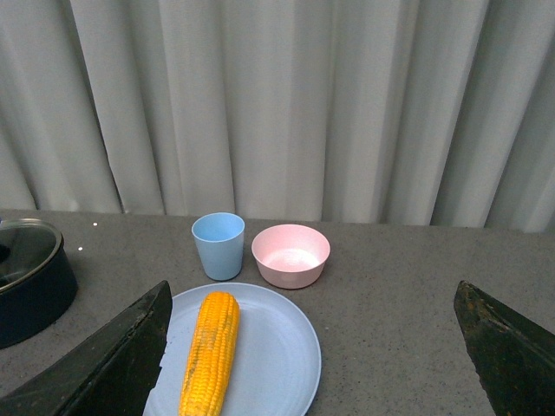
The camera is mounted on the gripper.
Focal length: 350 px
Operator: If the gripper must avoid moving toward the corn, should it shift right or left in the camera image?
a: right
b: left
Robot: a: right
Operator: Gripper's leading side when heading for the corn, camera view: right or left?
a: left
b: right
Robot: a: left
